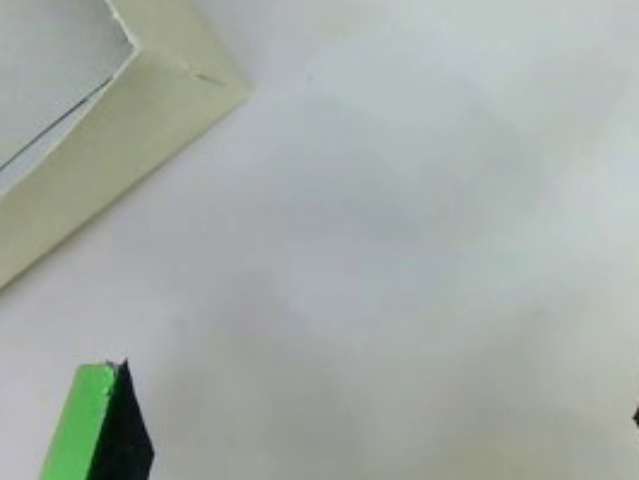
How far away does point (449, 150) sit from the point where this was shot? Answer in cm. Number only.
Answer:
23.5
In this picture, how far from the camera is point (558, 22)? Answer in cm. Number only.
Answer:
22.9
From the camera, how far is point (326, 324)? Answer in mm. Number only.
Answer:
242
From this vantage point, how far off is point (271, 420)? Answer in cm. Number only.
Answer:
24.6
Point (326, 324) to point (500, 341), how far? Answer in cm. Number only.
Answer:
4.8
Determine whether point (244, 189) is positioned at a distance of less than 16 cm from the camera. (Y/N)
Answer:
N.
